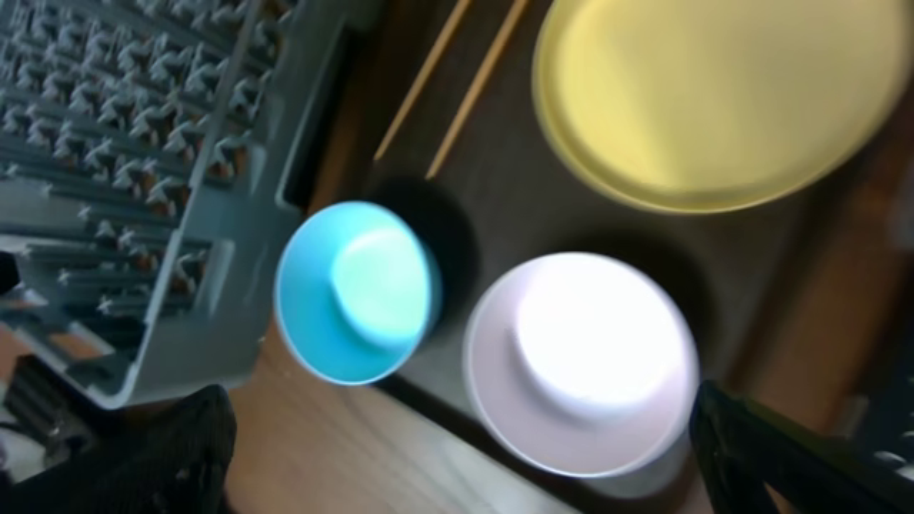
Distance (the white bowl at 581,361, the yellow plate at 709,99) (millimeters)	173
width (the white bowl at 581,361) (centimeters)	12.1
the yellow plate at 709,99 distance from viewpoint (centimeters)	27.1
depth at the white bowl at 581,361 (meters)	0.284
